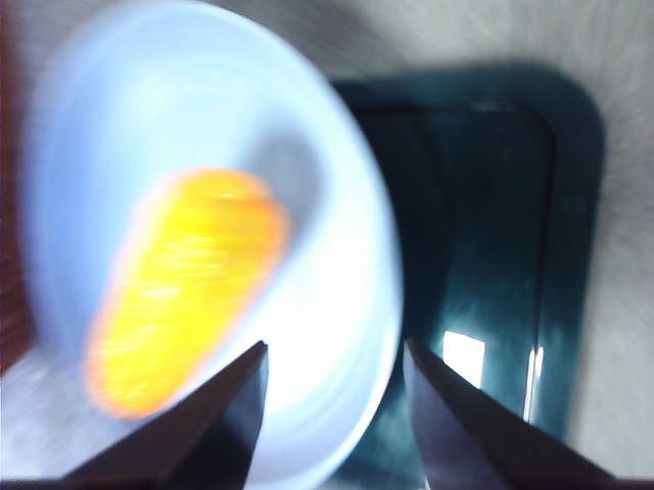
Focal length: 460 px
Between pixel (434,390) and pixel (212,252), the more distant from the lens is pixel (212,252).
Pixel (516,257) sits 14.9 centimetres from the camera.
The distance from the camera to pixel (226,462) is 8.9 centimetres.
